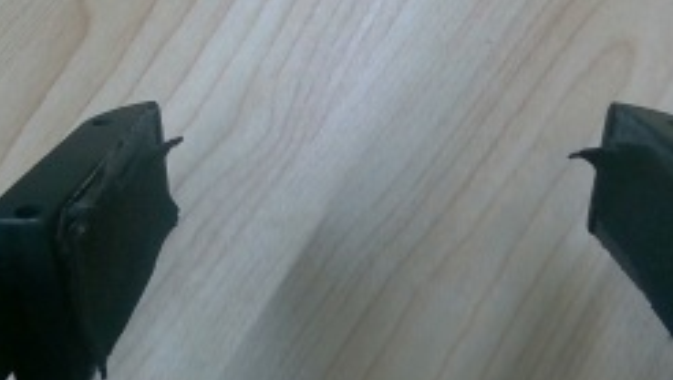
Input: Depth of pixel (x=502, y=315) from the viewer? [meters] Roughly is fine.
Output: approx. 0.12 m
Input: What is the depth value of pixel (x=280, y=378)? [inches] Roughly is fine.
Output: approx. 5 in
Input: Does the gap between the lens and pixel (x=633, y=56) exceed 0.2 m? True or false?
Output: false
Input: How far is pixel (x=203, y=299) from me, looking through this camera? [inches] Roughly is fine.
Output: approx. 5 in
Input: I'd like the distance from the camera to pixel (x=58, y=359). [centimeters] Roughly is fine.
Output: approx. 7 cm
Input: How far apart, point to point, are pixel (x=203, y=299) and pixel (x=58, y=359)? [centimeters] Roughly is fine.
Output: approx. 6 cm
